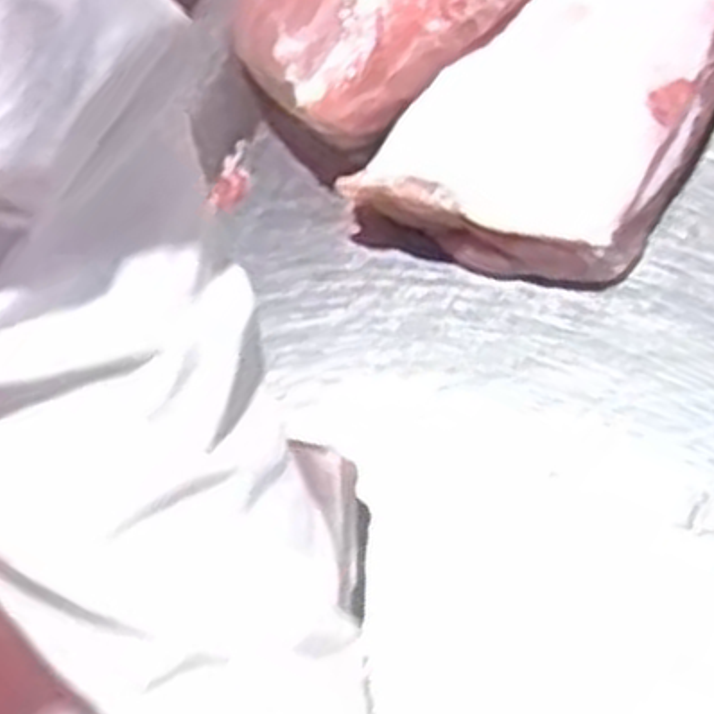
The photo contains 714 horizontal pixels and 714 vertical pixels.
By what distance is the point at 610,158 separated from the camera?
1.886 feet

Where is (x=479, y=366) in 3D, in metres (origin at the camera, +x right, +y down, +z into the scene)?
(0.051, 0.004, 0.574)

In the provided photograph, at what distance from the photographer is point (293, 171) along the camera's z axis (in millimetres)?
633

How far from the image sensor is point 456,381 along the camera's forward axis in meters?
0.573

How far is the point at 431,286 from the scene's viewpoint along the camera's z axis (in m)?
0.599

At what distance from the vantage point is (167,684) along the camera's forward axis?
32.0cm

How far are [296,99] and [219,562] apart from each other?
29.6 cm

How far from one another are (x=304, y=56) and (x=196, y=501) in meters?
0.305

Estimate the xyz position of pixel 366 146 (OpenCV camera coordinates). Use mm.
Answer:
(4, -92, 606)

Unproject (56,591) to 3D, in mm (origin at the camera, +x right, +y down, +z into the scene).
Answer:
(-67, 52, 326)

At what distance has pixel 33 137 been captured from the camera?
28.3 cm

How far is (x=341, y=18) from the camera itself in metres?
0.594

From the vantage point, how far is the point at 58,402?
326 millimetres

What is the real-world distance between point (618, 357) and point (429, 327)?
8.0 centimetres

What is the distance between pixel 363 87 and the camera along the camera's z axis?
0.581 meters

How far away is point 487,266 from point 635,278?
0.064 meters

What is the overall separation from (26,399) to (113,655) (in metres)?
0.061
